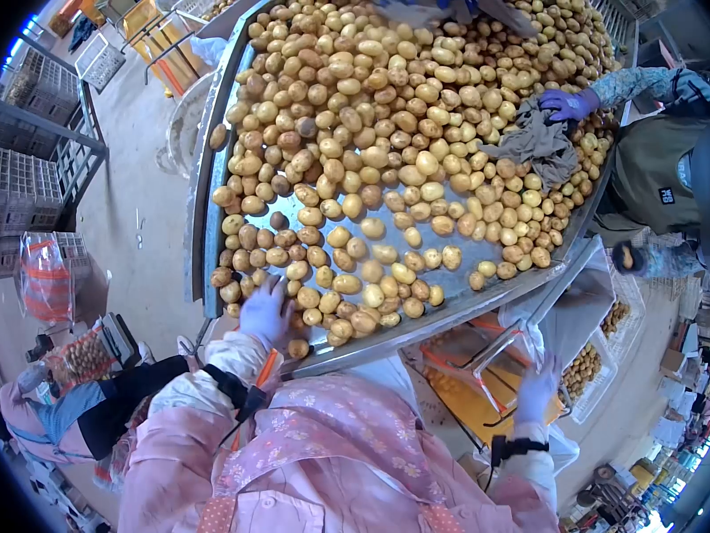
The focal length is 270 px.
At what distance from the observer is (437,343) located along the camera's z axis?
1.207 meters

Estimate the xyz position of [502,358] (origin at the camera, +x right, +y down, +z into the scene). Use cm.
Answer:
(76.2, 48.4, 121.3)

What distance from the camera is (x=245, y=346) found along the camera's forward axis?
0.407 meters

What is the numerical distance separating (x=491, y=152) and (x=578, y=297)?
751 mm

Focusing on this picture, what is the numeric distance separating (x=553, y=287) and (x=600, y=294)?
0.319m

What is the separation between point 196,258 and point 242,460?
1.361 ft

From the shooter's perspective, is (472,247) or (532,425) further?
(472,247)

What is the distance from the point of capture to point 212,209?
50.3 centimetres

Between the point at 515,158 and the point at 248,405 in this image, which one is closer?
the point at 248,405

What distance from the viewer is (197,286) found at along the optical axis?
0.513 meters

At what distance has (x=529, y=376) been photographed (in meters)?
0.442

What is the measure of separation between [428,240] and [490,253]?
0.148 m

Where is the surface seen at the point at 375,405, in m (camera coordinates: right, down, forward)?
(0.026, 0.192, 0.342)

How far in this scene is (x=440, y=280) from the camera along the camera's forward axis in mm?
570

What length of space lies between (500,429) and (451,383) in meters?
0.615

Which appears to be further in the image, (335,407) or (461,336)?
(461,336)

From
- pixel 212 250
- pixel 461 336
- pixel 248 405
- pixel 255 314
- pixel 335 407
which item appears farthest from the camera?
pixel 461 336

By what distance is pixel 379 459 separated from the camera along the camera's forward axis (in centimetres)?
23.1

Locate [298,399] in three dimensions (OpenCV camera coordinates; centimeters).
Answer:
(-9.1, 20.8, 38.6)

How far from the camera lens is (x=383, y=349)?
50.7 centimetres

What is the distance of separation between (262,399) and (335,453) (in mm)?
254

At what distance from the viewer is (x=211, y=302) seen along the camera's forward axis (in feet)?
1.741

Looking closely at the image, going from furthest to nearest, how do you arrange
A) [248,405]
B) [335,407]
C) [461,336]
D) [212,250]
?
[461,336], [212,250], [248,405], [335,407]
